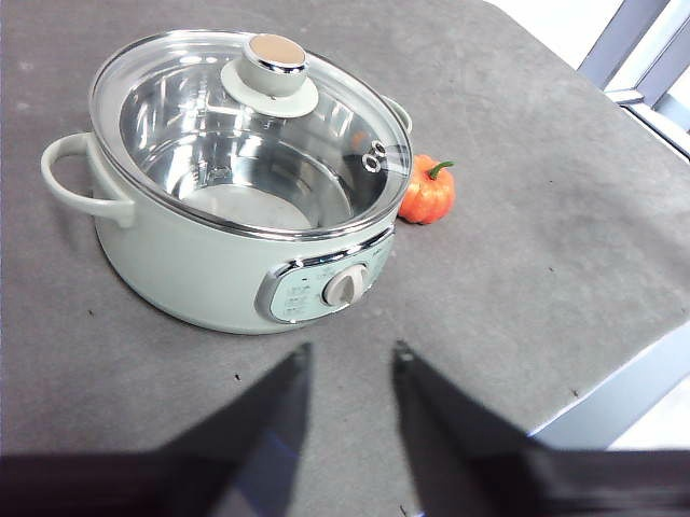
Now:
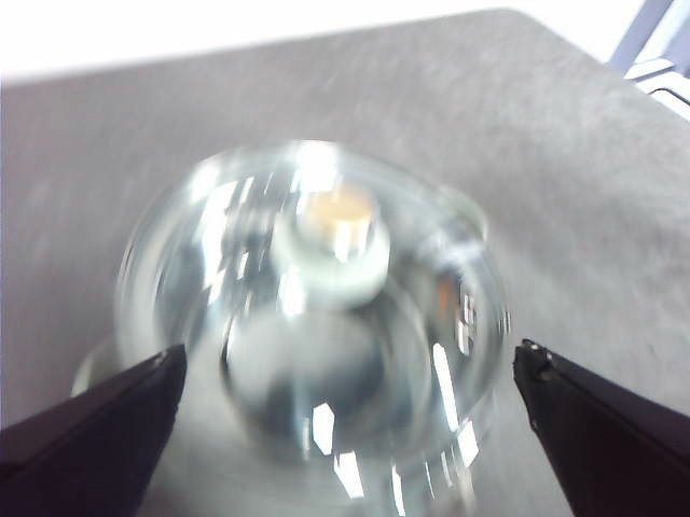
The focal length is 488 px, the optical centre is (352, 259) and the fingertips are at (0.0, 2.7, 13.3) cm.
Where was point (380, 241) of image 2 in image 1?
[307, 87]
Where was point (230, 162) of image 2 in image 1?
[195, 32]
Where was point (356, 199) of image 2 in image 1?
[291, 46]
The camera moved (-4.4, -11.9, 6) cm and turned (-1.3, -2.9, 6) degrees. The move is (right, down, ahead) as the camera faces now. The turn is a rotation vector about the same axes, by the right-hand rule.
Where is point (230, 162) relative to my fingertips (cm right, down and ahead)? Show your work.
In image 1: (195, 32)
Lens distortion: small
Without the rotation = (195, 32) rotated by (1.3, 2.9, -6) degrees = (197, 39)
Disparity in y = 39 − 162 = -123 px
Pixels from centre = 39 − 259 = -220 px
Depth = (focal length × move down − pixels from centre × move ahead) / disparity = (488 × (-11.9) − (-220) × 6) / (-123) = (-5807.2 − (-1320)) / (-123) = -4487.2 / (-123) = 36.5 cm
Right of the camera = (x − centre x) × depth / focal length = (230 − 352) × 36.5 / 488 = -9.1 cm
Down from the camera = (y − centre y) × depth / focal length = (162 − 259) × 36.5 / 488 = -7.3 cm
Offset = (right, down, depth) − fingertips = (-9.1, -7.3, 36.5) − (0.0, 2.7, 13.3) = (-9.1, -10.0, 23.2) cm
Between the fingers? no
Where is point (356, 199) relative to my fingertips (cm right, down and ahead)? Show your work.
In image 1: (291, 46)
Lens distortion: small
Without the rotation = (291, 46) rotated by (1.3, 2.9, -6) degrees = (293, 40)
Disparity in y = 40 − 199 = -159 px
Pixels from centre = 40 − 259 = -219 px
Depth = (focal length × move down − pixels from centre × move ahead) / disparity = (488 × (-11.9) − (-219) × 6) / (-159) = (-5807.2 − (-1314)) / (-159) = -4493.2 / (-159) = 28.3 cm
Right of the camera = (x − centre x) × depth / focal length = (356 − 352) × 28.3 / 488 = 0.2 cm
Down from the camera = (y − centre y) × depth / focal length = (199 − 259) × 28.3 / 488 = -3.5 cm
Offset = (right, down, depth) − fingertips = (0.2, -3.5, 28.3) − (0.0, 2.7, 13.3) = (0.2, -6.2, 15.0) cm
Between the fingers? no
